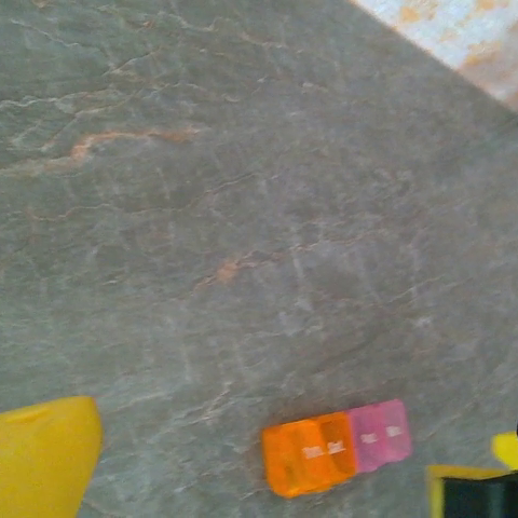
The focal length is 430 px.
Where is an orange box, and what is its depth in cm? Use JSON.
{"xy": [309, 452], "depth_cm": 25.3}
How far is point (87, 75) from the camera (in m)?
0.264
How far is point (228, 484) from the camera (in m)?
0.244
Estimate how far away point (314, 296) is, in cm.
32.5
